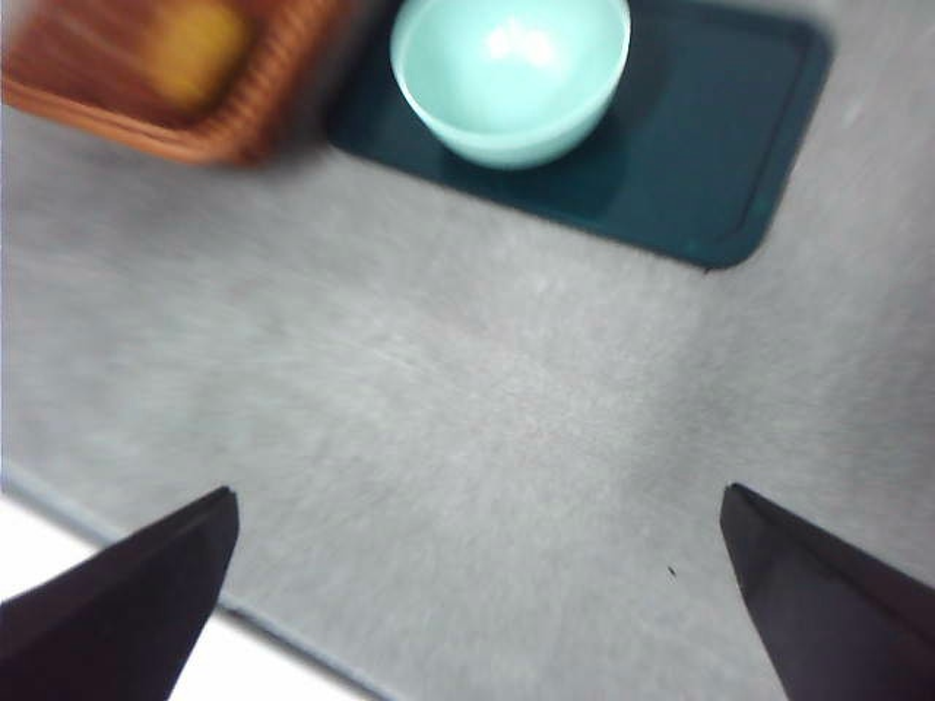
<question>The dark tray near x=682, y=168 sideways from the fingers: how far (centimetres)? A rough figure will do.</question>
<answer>11 cm to the right.</answer>
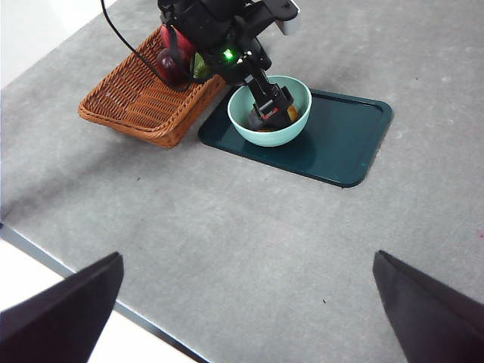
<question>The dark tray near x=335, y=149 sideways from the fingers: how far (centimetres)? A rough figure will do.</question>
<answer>12 cm to the right.</answer>
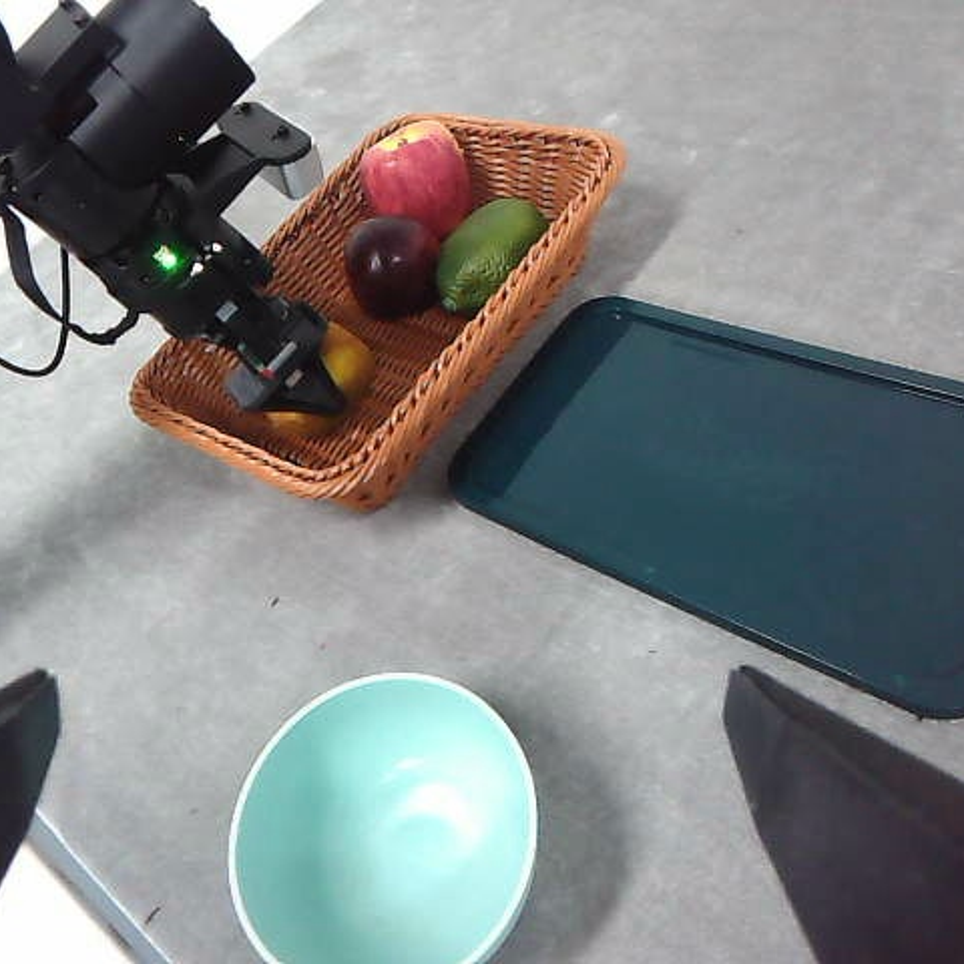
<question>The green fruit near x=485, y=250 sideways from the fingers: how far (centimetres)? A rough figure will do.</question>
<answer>5 cm to the right.</answer>
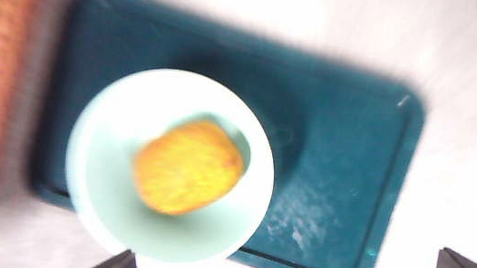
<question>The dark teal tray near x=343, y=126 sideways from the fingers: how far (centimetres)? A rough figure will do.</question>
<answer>4 cm to the right.</answer>
